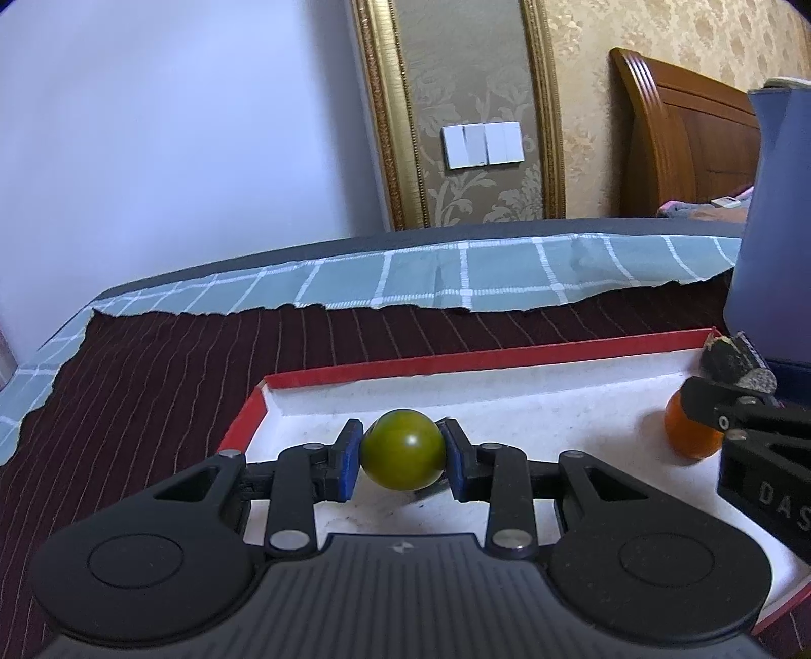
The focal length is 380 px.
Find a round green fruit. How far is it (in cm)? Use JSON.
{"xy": [404, 444], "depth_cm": 12.9}
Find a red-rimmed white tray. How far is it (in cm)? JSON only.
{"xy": [595, 397], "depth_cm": 21.5}
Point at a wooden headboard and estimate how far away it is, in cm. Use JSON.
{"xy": [697, 134], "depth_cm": 69.8}
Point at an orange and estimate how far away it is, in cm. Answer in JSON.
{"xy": [694, 440], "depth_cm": 15.1}
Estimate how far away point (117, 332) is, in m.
0.416
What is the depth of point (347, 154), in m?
0.737
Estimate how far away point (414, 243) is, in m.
0.485
